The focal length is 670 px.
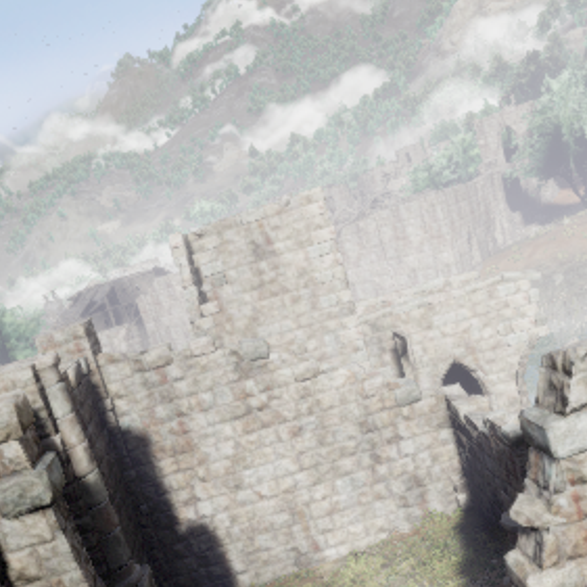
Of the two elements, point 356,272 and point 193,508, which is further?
point 356,272

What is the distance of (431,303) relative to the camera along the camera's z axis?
2328 cm

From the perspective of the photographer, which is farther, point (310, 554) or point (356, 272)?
point (356, 272)

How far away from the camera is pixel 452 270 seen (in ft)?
160

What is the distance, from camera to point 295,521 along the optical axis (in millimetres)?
17749

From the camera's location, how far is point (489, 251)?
56912mm

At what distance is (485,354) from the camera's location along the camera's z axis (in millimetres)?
23472

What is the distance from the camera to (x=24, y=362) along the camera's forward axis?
40.2 feet

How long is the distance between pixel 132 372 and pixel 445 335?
1134 cm

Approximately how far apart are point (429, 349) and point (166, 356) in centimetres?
1023

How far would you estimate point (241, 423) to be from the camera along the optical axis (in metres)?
17.4

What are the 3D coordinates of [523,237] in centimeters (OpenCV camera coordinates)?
(1987, -450, 6209)

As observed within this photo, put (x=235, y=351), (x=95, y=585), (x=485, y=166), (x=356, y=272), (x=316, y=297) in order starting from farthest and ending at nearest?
(x=485, y=166) > (x=356, y=272) > (x=316, y=297) > (x=235, y=351) > (x=95, y=585)

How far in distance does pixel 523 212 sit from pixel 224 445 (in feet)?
195

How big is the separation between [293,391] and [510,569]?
893cm

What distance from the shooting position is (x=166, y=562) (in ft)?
56.2

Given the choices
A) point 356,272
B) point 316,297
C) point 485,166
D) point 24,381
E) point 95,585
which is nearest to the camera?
point 95,585

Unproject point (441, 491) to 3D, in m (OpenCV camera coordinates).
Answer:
(4.00, 5.53, 18.27)

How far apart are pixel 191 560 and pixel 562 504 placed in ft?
38.5

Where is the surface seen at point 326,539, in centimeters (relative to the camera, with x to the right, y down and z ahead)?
(88, 685, 1789)

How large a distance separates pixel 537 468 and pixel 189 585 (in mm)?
11916

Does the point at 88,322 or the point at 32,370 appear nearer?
the point at 32,370

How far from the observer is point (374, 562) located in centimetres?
1712
